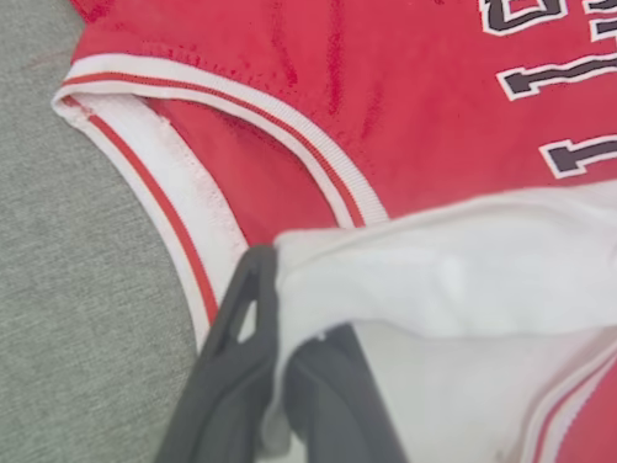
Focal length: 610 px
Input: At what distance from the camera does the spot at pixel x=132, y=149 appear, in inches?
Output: Around 8.0 in.
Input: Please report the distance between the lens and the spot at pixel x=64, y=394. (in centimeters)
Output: 17.0 cm from the camera.
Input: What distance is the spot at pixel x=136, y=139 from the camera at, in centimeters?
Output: I'd say 20.3 cm.
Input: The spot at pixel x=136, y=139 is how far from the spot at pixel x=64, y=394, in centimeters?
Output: Roughly 8.5 cm in a straight line.
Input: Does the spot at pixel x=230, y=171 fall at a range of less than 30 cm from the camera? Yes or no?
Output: Yes.
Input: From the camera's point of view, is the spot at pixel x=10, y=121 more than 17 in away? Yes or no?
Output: No.
